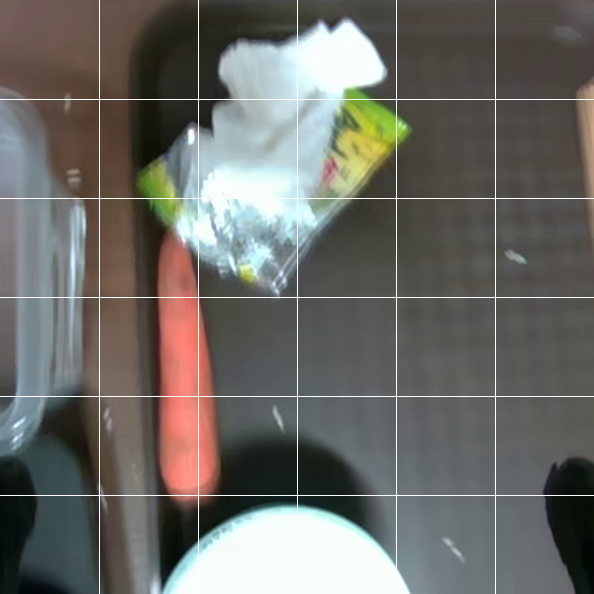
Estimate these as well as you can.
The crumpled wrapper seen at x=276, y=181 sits 280mm from the camera.
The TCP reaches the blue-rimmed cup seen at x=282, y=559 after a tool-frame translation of 5mm to the left, 152mm down and 103mm forward.
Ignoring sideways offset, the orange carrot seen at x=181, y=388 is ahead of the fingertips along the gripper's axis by 148mm.
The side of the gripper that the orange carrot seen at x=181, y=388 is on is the left.
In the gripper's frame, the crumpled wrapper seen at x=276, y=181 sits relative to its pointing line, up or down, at 3mm up.
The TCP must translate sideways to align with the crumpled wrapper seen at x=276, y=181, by 9mm to the left.
